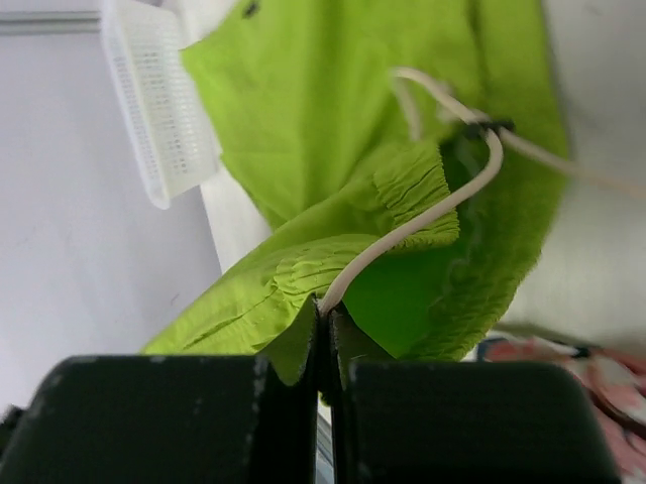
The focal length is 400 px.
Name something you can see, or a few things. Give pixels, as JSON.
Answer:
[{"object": "white drawstring", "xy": [448, 201]}]

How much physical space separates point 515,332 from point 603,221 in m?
0.09

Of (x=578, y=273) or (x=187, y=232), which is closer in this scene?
(x=578, y=273)

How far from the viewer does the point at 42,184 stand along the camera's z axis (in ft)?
2.52

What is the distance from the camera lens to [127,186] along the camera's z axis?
2.794ft

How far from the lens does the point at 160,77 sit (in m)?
0.63

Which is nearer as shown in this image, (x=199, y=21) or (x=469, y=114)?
(x=469, y=114)

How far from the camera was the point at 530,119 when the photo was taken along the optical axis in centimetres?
19.8

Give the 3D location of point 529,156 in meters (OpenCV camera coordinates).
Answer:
(0.104, -0.042, 0.198)

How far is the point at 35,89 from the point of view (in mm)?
738

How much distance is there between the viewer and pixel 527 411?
1.14 inches

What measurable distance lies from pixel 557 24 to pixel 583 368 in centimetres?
16.4

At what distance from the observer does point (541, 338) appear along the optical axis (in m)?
0.23

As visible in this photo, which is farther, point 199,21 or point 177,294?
point 177,294

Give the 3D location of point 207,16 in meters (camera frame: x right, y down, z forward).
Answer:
(-0.166, -0.305, 0.528)

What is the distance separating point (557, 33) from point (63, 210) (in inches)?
35.52

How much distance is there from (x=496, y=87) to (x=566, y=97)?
37 millimetres

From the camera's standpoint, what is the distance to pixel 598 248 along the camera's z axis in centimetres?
19.0
